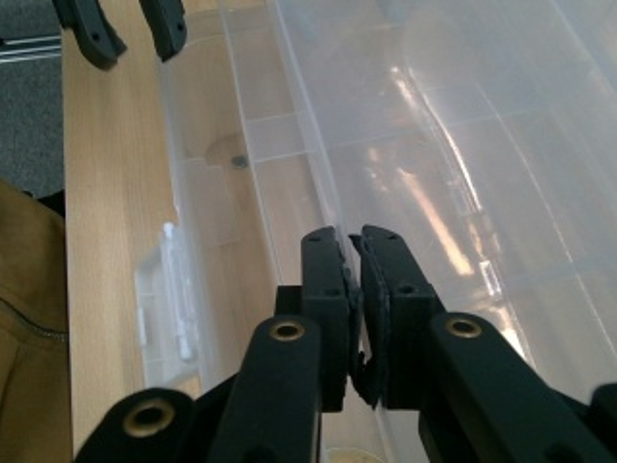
How far into the scene is the surface at column 459, row 276, counting from the camera?
a) 112.2 centimeters b) 25.8 centimeters c) 233.8 centimeters d) 53.8 centimeters
b) 25.8 centimeters
How far back from the lens is the surface at column 436, row 346?
a) 15.8 centimeters b) 4.5 centimeters c) 10.4 centimeters d) 6.8 centimeters
d) 6.8 centimeters
Judging from the image, how far is the surface at column 459, row 276 from the surface at column 409, row 305?
a) 9.5 centimeters b) 4.6 centimeters c) 2.2 centimeters d) 19.7 centimeters
d) 19.7 centimeters
For this photo, is the surface at column 409, row 305 or the surface at column 193, row 336 closer to the camera?
a) the surface at column 409, row 305 b) the surface at column 193, row 336
a) the surface at column 409, row 305
How far is the surface at column 594, row 226 to the surface at column 20, row 408?
a) 37.4 centimeters b) 75.6 centimeters
a) 37.4 centimeters
distance camera the surface at column 594, row 226
a) 7.4 centimeters b) 26.9 centimeters c) 14.1 centimeters d) 3.8 centimeters
b) 26.9 centimeters
Tell me which of the surface at column 20, row 408 and the surface at column 29, row 27 is more distant from the lens.
a) the surface at column 20, row 408 b) the surface at column 29, row 27
b) the surface at column 29, row 27
Find the real distance, not the image one, between the surface at column 193, row 336 and the surface at column 29, row 27.
a) 142.8 centimeters b) 75.8 centimeters c) 506.5 centimeters d) 268.9 centimeters
a) 142.8 centimeters
